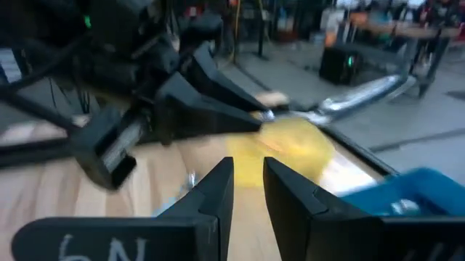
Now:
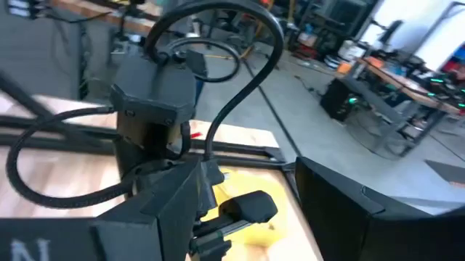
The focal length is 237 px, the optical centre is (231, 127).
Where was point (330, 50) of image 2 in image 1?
[310, 27]
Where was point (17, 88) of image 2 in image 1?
[26, 100]
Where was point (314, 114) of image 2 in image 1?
[319, 87]
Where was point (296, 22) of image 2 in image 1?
[270, 11]
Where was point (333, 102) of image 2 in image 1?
[332, 70]
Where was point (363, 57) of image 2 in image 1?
[345, 18]
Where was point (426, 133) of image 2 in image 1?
[435, 65]
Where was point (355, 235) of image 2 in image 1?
on the gripper
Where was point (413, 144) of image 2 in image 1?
[428, 81]
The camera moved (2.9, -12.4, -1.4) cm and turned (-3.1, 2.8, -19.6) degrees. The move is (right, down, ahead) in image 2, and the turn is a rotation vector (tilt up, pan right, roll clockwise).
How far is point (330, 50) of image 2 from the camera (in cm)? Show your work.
Same point in image 1: (310, 27)
Lens distortion: small
Corrected for the turn = (310, 27) rotated by (3.1, -2.8, 19.6) degrees = (330, 45)
Parallax in y = 45 − 50 = -5 px, too small to triangulate
Estimated depth ≈ 524.0 cm
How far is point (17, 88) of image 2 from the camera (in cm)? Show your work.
Same point in image 1: (26, 100)
Lens distortion: small
Corrected for the turn = (26, 100) rotated by (3.1, -2.8, 19.6) degrees = (26, 12)
Parallax in y = 12 − 88 = -76 px
Pixels from centre = 12 − 127 = -115 px
Depth = (focal length × move down − pixels from centre × move ahead) ÷ parallax = (237 × (-12.4) − (-115) × (-1.4)) ÷ (-76) = (-2938.8 − 161) ÷ (-76) = -3099.8 ÷ (-76) = 40.8 cm
